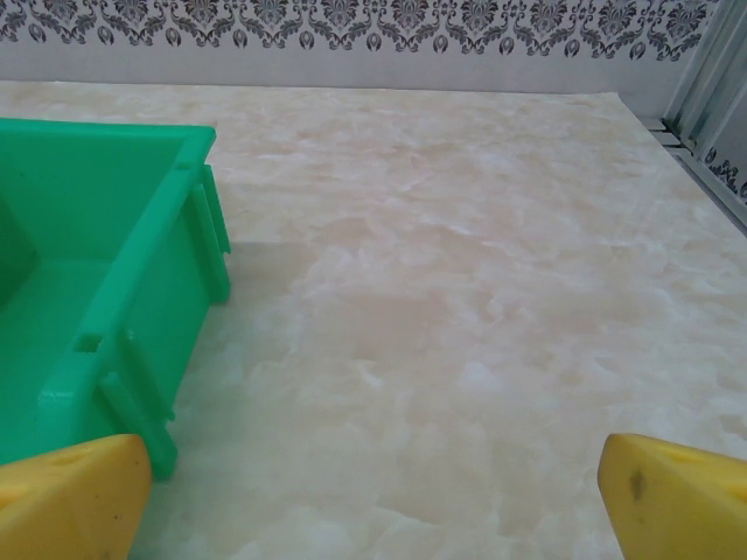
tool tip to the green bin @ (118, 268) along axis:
60 mm
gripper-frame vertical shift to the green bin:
16 mm up
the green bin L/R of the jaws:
left
